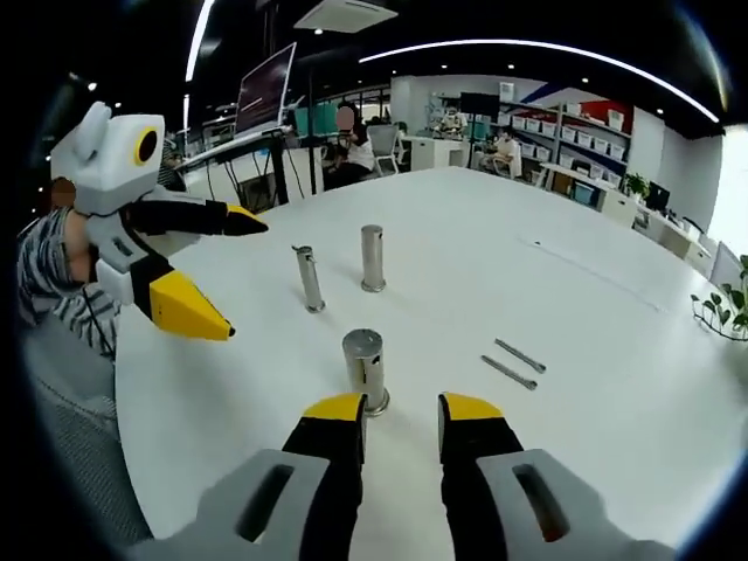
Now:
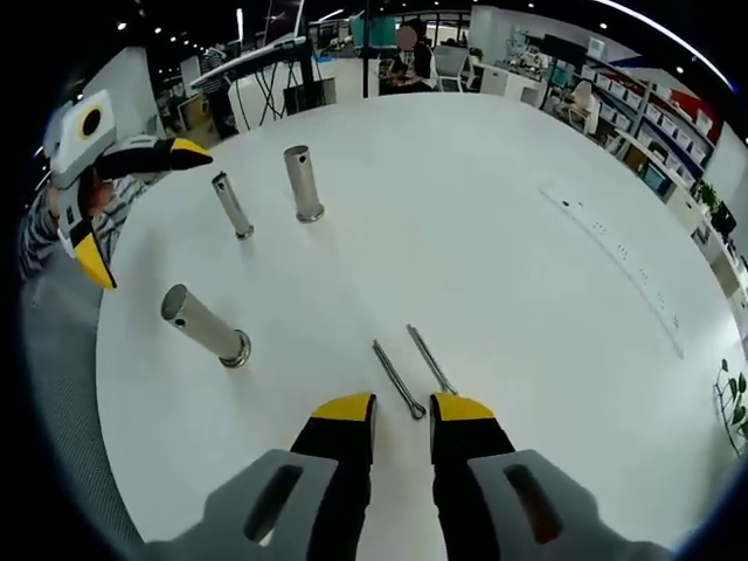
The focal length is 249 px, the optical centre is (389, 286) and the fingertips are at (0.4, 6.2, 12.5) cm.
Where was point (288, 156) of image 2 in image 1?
[365, 232]
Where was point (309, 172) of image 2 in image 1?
[379, 248]
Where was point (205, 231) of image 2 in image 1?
[272, 307]
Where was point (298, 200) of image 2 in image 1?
[368, 273]
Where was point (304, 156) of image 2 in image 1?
[381, 233]
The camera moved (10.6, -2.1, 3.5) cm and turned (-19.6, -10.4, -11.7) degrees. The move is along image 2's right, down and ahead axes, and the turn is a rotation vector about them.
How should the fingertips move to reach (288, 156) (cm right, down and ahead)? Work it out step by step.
Same point in image 1: (365, 232)
Lens distortion: too large to triangulate
Depth by eye ≈ 15.2 cm
Right of the camera ≈ -7.4 cm
Down from the camera ≈ -9.5 cm
Offset = (right, down, depth) - fingertips = (-7.4, -9.5, 15.2) - (0.4, 6.2, 12.5) = (-7.8, -15.7, 2.7) cm
If I closed now, would that point be between the fingertips? no
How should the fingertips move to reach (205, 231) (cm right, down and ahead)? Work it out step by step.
Same point in image 1: (272, 307)
Lens distortion: too large to triangulate
Depth by eye ≈ 20.0 cm
Right of the camera ≈ -19.0 cm
Down from the camera ≈ -5.6 cm
Offset = (right, down, depth) - fingertips = (-19.0, -5.6, 20.0) - (0.4, 6.2, 12.5) = (-19.4, -11.8, 7.5) cm
If I closed now, would that point be between the fingertips? no
